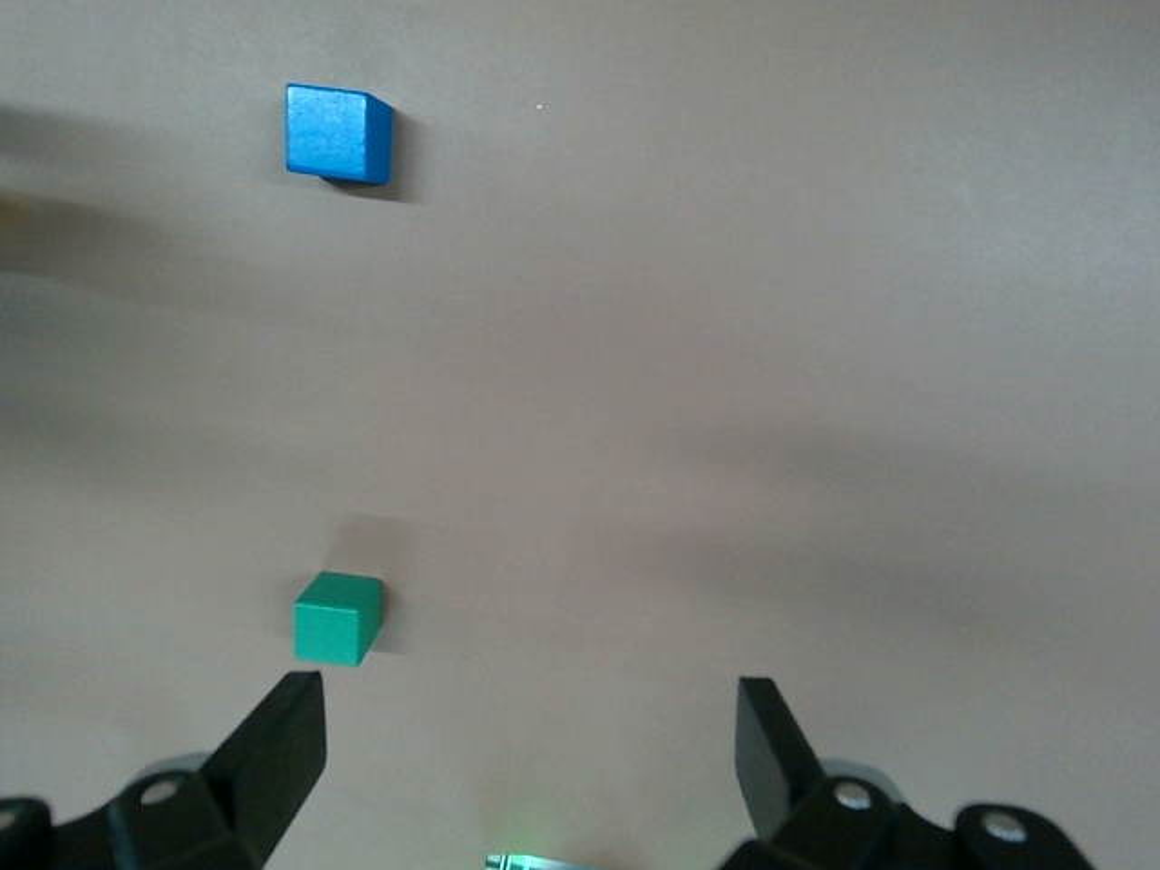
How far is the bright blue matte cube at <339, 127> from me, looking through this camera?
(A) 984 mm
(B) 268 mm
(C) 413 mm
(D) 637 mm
C
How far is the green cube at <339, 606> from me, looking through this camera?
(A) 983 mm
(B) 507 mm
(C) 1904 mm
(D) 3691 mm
B
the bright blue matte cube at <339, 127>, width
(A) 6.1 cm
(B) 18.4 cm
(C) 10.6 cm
A
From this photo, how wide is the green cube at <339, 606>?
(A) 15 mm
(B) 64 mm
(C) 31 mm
B
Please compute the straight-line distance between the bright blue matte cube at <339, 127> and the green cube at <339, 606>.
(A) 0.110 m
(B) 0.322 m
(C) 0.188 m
B
